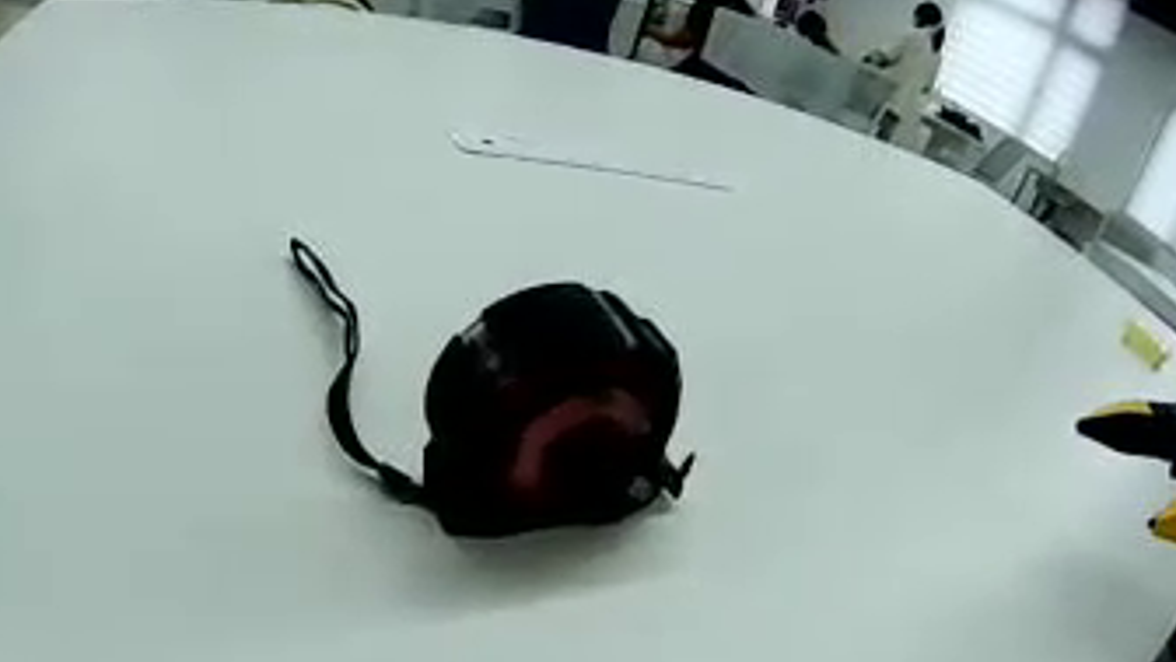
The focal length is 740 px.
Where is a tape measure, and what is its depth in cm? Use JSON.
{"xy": [551, 408], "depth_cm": 22.6}
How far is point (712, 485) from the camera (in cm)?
32.1
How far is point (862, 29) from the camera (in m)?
5.931
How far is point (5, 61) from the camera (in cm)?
52.3
